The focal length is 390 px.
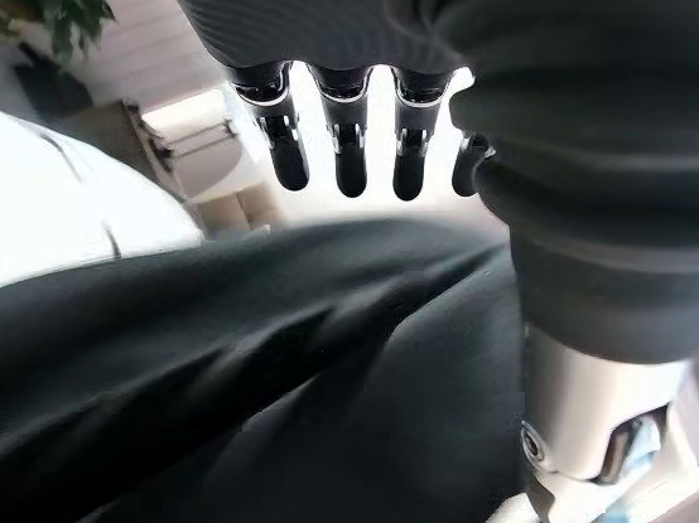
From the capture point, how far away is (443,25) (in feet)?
0.194

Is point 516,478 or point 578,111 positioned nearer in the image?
point 578,111

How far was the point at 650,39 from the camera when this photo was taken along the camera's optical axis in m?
0.042

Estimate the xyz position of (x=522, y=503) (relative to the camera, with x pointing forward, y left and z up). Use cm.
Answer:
(11.1, -5.1, -7.1)

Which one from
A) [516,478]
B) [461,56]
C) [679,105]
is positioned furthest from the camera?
[516,478]

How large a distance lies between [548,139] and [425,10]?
0.086ft

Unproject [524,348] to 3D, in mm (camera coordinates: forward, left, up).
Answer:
(86, -39, -20)

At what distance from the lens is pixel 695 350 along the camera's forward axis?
0.212ft

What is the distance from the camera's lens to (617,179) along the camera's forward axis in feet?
0.165

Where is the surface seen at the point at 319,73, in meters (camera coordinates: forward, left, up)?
(0.124, 0.009, 0.058)

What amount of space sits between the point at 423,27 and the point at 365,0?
1.1cm

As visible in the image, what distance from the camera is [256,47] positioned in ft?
0.267

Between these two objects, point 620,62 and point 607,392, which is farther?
point 607,392

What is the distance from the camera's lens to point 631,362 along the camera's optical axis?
0.067m

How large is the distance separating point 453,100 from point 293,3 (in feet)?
0.105

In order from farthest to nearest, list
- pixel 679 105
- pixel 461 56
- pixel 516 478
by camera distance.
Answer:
1. pixel 516 478
2. pixel 461 56
3. pixel 679 105

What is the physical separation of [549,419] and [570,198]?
0.053 metres

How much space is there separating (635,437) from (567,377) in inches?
0.75

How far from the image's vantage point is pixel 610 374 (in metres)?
0.070

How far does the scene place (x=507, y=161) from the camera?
0.064 meters

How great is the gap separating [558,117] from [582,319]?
3.6 centimetres

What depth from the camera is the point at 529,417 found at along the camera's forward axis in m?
0.090

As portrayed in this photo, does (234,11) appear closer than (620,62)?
No
